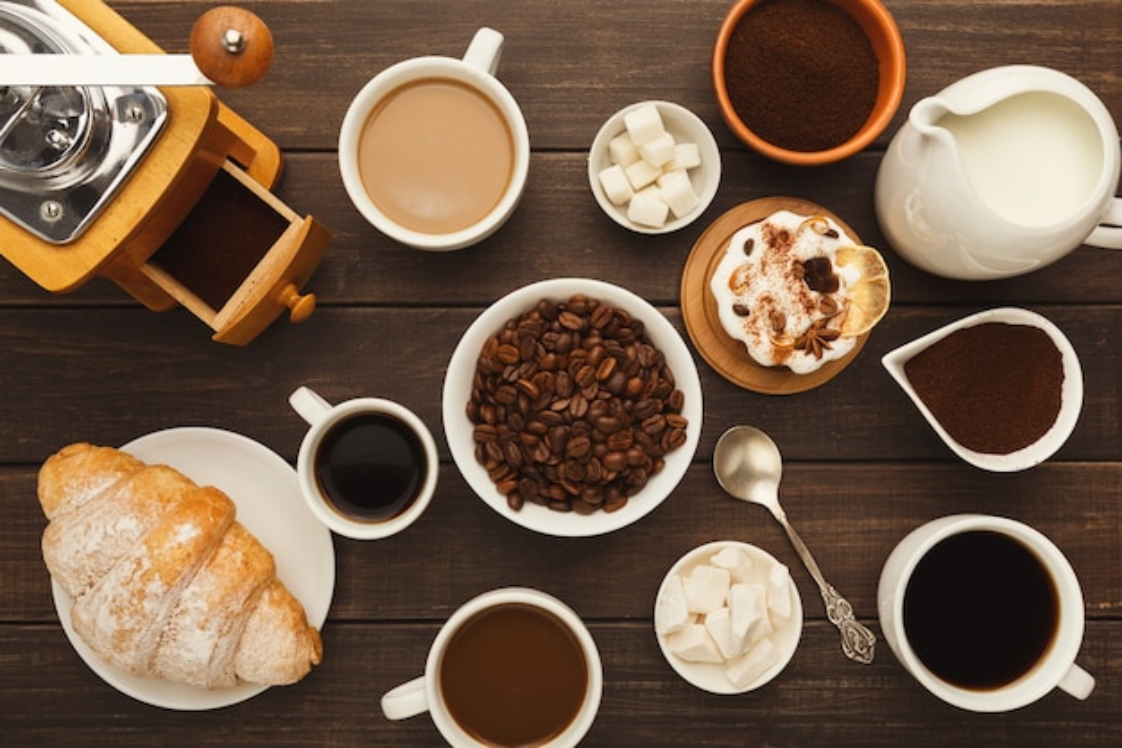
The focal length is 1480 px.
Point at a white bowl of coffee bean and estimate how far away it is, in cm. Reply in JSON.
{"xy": [572, 408], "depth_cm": 69.5}
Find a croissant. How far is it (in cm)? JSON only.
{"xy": [167, 573], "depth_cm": 68.7}
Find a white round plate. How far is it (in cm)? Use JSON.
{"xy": [258, 513], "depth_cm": 74.0}
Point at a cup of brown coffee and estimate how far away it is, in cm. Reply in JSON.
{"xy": [436, 147], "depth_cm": 72.0}
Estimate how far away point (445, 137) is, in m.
0.72
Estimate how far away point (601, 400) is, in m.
0.69
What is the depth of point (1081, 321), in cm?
75.5
